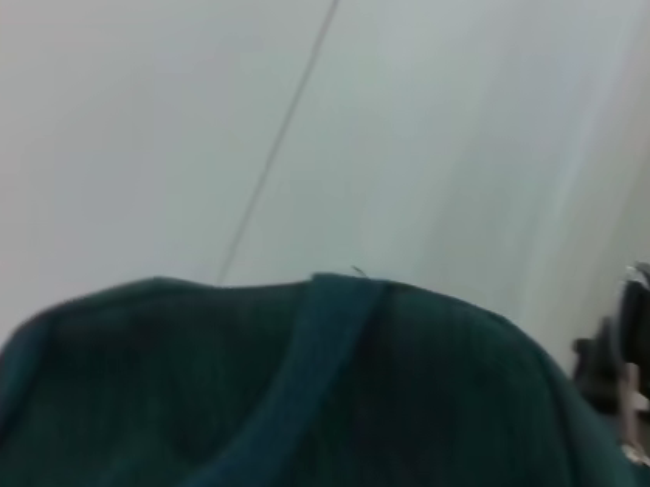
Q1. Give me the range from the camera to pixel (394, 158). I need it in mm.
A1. Estimated at 810 millimetres.

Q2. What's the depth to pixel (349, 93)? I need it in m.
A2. It's 0.722 metres away.

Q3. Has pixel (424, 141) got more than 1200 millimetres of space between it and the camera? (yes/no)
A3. no

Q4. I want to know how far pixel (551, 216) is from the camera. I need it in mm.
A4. Roughly 1178 millimetres.

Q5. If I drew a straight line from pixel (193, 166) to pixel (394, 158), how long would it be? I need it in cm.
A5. Roughly 25.7 centimetres.

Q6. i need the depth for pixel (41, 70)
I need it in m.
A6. It's about 0.480 metres away.

